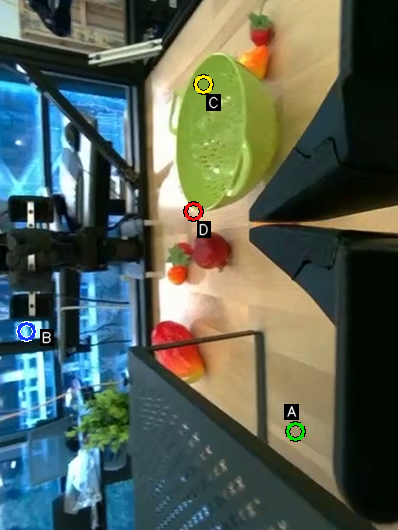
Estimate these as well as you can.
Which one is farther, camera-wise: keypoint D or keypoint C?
Keypoint D
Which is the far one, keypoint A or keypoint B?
Keypoint B
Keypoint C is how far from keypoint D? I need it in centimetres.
About 21 cm
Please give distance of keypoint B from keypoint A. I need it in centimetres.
About 111 cm
